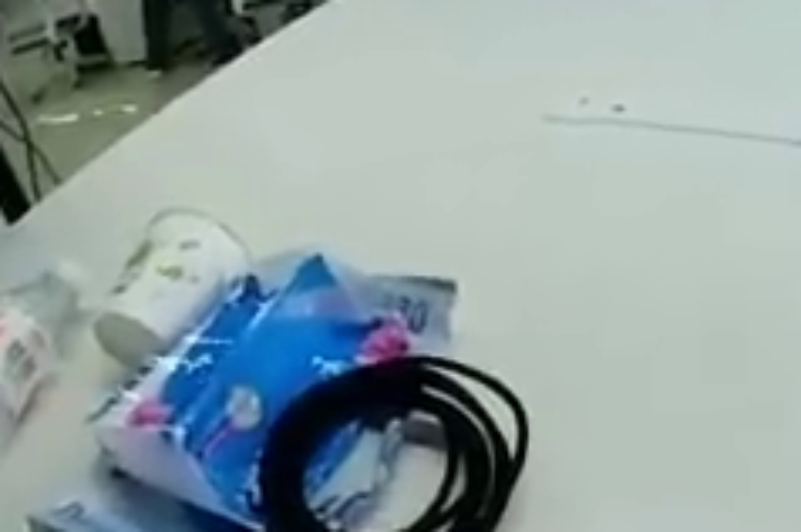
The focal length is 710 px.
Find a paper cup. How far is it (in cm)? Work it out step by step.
Position in the image: (190, 257)
Edges: (106, 345), (218, 224)
Apparent size = √((218 - 106)² + (345 - 224)²) = 165 px
Physical size ≈ 9.2 cm
Depth = focal length × physical size / apparent size = 710 × 9.2 / 165 = 39.6 cm
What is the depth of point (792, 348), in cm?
29.0
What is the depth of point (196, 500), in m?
0.286
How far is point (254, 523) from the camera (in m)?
0.281
